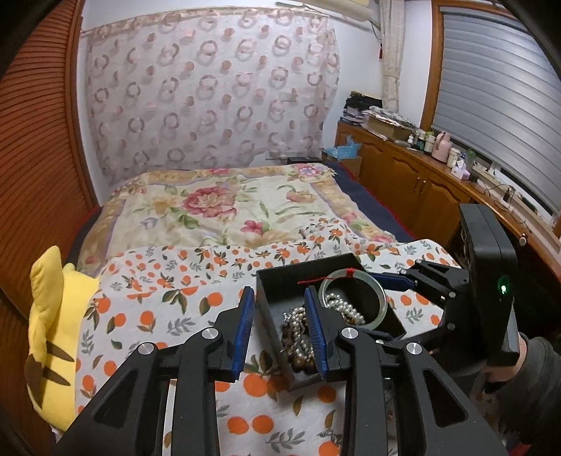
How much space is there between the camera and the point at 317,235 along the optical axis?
730mm

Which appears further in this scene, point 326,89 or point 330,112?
point 330,112

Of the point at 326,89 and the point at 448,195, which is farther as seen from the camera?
the point at 326,89

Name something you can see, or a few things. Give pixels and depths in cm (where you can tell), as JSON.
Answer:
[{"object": "wooden counter", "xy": [438, 182], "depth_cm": 111.1}, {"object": "pearl necklace", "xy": [296, 317]}, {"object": "yellow plush toy", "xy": [52, 326]}, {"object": "black jewelry box", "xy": [280, 284], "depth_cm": 25.3}, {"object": "floral bedspread", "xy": [224, 207], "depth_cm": 94.2}]

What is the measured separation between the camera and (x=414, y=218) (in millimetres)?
1364

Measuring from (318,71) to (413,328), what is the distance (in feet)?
6.954

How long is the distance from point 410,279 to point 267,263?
1.655 feet

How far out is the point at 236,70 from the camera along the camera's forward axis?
4.496 feet

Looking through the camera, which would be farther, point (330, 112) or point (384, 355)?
point (330, 112)

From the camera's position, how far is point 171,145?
1595mm

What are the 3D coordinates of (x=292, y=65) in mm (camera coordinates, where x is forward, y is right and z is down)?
(1451, 107, -1532)

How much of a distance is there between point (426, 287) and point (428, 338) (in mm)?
66

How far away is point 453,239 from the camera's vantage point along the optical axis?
110.6 cm

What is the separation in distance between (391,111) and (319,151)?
0.868 m

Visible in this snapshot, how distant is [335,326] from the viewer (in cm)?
8.9

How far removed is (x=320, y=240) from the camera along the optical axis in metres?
0.703

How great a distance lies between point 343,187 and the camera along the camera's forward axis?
3.869 feet

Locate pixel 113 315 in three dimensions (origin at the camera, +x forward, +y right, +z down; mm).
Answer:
(215, -226, 104)
